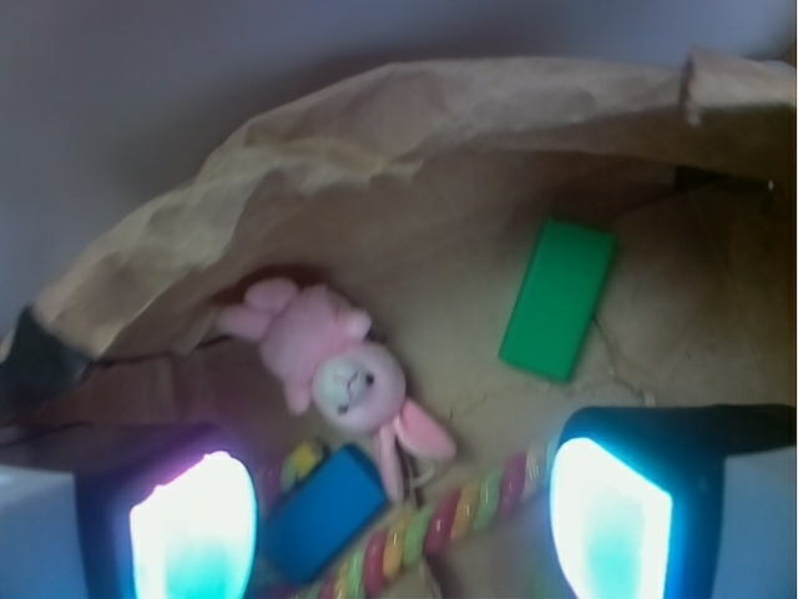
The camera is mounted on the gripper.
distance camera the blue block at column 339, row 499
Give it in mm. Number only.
168
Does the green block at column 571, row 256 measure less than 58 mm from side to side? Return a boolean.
true
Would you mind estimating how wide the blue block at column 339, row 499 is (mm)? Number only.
29
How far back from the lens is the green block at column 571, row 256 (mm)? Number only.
154
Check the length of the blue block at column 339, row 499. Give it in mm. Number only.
61
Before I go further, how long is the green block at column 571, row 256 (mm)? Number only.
59
